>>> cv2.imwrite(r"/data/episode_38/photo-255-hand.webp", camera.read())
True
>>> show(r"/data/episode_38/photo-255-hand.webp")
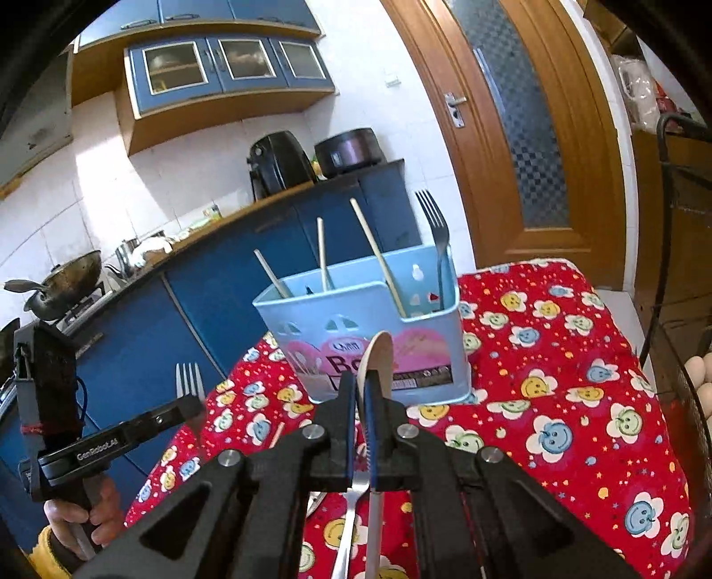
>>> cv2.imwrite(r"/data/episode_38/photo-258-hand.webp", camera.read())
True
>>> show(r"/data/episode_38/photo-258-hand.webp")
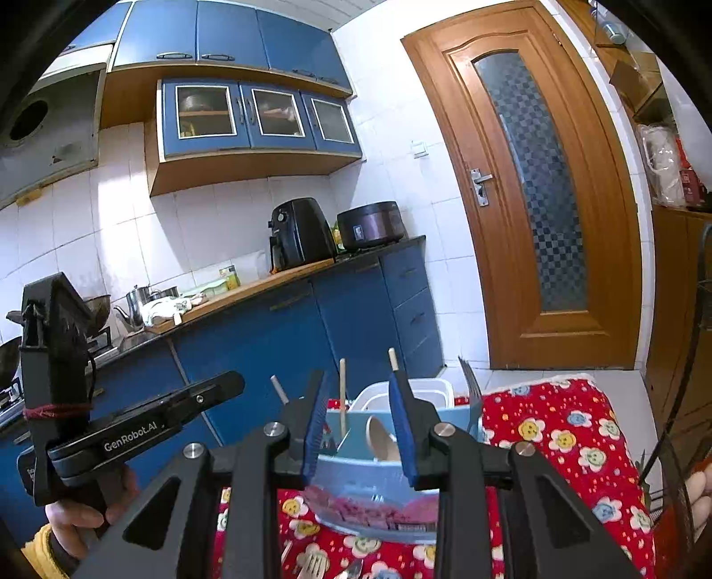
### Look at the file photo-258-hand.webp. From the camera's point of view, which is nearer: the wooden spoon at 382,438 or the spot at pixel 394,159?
wooden spoon at 382,438

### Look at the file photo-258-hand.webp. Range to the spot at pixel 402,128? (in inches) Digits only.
47.3

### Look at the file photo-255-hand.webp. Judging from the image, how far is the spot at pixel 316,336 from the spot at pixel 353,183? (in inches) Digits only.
37.6

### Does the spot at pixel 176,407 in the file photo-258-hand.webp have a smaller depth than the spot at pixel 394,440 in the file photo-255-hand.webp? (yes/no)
No

